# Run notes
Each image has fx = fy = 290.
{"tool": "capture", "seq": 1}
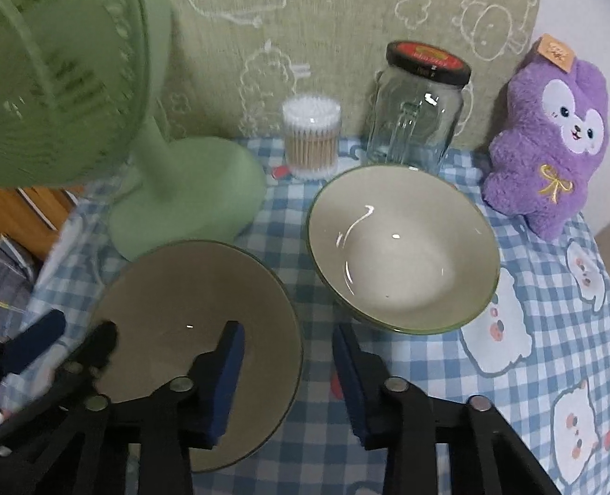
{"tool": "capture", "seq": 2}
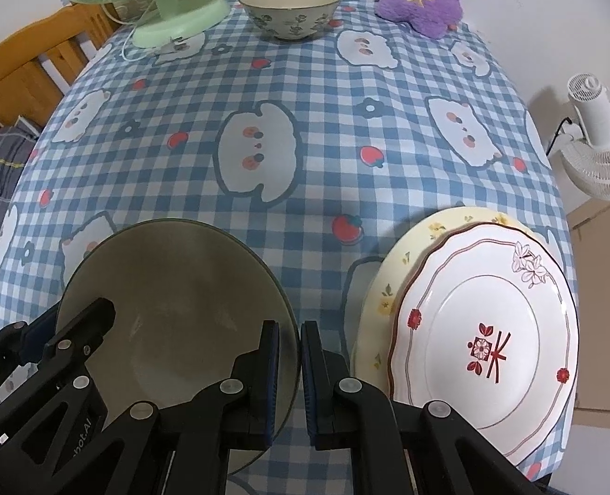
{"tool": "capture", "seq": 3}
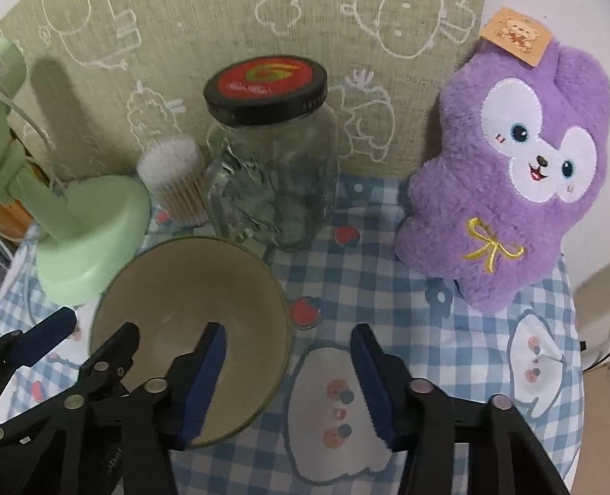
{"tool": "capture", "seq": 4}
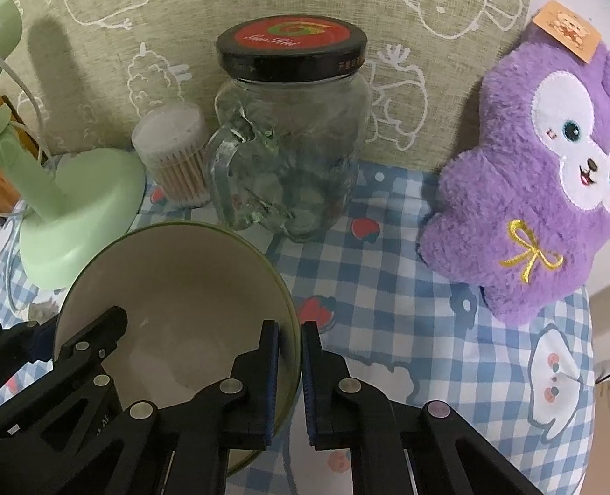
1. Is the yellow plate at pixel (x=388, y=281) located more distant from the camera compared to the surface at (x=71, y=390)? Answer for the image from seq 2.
yes
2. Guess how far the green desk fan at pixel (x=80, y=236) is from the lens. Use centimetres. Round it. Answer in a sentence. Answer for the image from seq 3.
The z-distance from the camera to the green desk fan at pixel (x=80, y=236) is 24 cm.
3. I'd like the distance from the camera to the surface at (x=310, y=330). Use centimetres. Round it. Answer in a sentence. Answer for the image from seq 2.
As far as I can tell, the surface at (x=310, y=330) is 11 cm from the camera.
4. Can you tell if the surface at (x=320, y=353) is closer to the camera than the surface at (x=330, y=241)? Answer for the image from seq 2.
yes
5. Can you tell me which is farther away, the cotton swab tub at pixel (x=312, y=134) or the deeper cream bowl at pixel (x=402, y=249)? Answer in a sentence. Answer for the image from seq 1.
Between the cotton swab tub at pixel (x=312, y=134) and the deeper cream bowl at pixel (x=402, y=249), the object deeper in the scene is the cotton swab tub.
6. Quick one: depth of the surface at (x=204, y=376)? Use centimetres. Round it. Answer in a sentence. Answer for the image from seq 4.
The camera sees the surface at (x=204, y=376) at a depth of 14 cm.
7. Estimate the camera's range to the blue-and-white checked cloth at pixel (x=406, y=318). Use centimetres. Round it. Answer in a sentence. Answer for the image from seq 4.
The depth of the blue-and-white checked cloth at pixel (x=406, y=318) is 18 cm.
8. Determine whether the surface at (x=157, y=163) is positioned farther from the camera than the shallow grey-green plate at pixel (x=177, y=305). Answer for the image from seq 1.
yes
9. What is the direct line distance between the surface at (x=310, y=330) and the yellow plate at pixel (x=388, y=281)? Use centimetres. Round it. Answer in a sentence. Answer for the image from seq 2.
The surface at (x=310, y=330) and the yellow plate at pixel (x=388, y=281) are 8 cm apart.
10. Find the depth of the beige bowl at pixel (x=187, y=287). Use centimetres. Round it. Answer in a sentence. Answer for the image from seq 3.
The beige bowl at pixel (x=187, y=287) lies at roughly 18 cm from the camera.
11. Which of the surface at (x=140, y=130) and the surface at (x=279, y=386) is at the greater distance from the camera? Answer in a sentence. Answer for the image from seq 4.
Depth comparison of the surface at (x=140, y=130) and the surface at (x=279, y=386): the farther is the surface at (x=140, y=130).
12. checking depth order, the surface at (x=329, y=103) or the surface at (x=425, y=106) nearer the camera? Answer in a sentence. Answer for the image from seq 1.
Of the surface at (x=425, y=106) and the surface at (x=329, y=103), the one nearer the lens is the surface at (x=425, y=106).
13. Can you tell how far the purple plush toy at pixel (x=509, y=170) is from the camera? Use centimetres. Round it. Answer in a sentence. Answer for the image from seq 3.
From the lens, the purple plush toy at pixel (x=509, y=170) is about 13 cm away.
